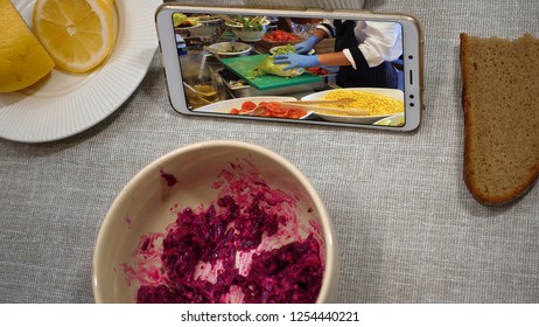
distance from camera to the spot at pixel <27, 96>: 61.0 cm
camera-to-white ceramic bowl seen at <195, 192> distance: 54.3 cm
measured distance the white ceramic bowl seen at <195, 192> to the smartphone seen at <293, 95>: 8.6 cm
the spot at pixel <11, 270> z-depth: 57.7 cm
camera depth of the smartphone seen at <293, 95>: 56.1 cm
